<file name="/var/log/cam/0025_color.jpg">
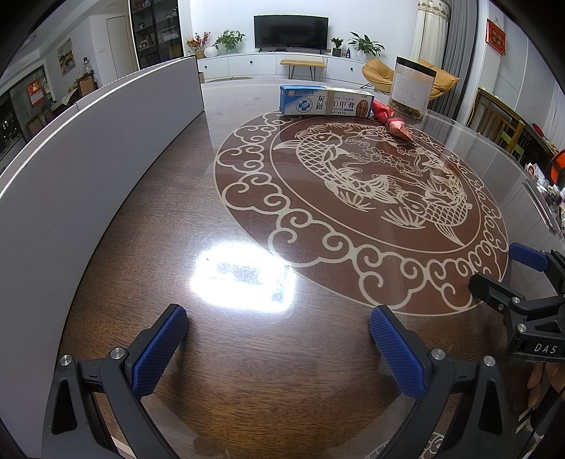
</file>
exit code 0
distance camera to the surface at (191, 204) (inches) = 6.5
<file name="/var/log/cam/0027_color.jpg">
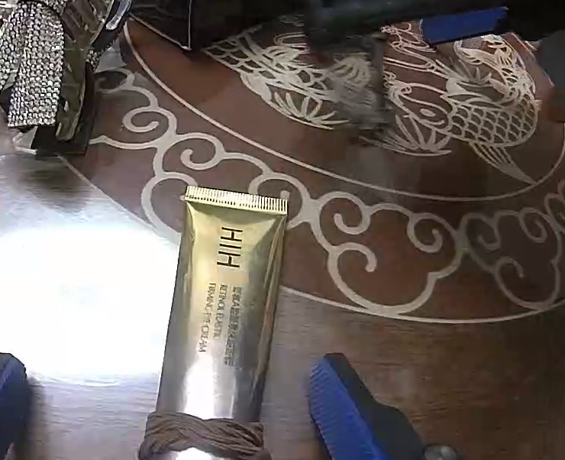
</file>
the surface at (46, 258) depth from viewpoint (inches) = 5.2
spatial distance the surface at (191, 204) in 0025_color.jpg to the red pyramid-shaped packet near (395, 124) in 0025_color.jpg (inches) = 10.5
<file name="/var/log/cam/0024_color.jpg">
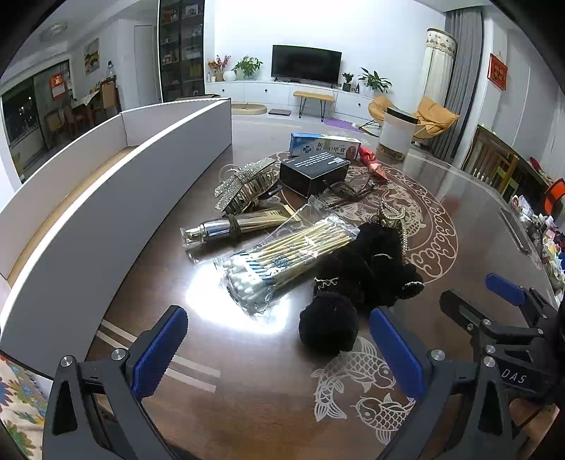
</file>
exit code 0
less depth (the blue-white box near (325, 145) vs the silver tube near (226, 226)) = silver tube
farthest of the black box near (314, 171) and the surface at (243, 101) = surface at (243, 101)
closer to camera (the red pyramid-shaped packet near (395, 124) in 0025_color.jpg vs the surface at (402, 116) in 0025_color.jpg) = red pyramid-shaped packet near (395, 124) in 0025_color.jpg
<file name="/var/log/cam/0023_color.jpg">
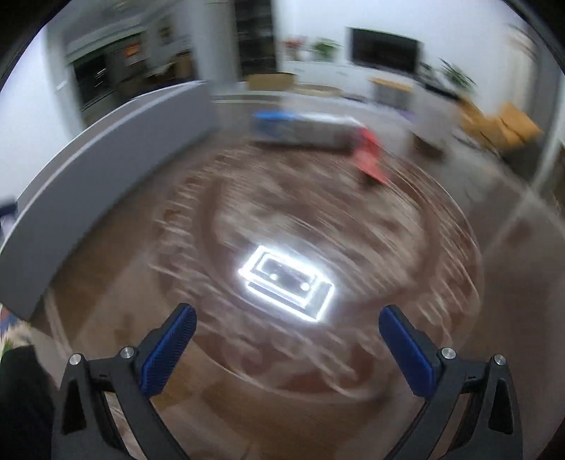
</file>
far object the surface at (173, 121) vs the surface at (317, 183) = surface at (173, 121)
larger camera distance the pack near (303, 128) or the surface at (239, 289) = pack near (303, 128)
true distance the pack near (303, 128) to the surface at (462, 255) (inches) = 10.3
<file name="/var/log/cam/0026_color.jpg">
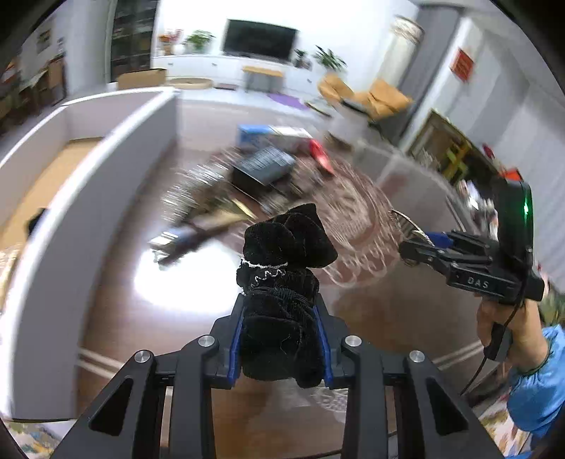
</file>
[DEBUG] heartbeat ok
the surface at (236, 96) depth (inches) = 76.4
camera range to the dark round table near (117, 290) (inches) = 7.2
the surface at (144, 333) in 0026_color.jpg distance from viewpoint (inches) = 6.6
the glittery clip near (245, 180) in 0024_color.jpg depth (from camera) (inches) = 9.4
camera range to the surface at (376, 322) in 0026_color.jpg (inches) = 9.2
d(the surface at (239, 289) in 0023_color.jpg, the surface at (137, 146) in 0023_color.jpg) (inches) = 10.7
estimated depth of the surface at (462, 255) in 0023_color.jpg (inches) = 6.5
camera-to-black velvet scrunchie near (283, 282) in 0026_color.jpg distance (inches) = 4.1
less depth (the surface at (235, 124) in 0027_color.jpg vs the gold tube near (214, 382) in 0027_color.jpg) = gold tube near (214, 382) in 0027_color.jpg
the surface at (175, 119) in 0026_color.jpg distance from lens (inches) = 13.2
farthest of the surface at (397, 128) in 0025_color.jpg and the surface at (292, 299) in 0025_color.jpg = surface at (397, 128) in 0025_color.jpg
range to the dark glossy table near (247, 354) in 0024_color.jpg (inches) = 6.3
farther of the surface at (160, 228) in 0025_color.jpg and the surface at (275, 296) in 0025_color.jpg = surface at (160, 228) in 0025_color.jpg
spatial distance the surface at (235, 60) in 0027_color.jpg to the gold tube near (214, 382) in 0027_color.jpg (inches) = 5.8
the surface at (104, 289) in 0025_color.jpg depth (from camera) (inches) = 4.7
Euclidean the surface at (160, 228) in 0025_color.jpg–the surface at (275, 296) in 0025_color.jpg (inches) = 4.0
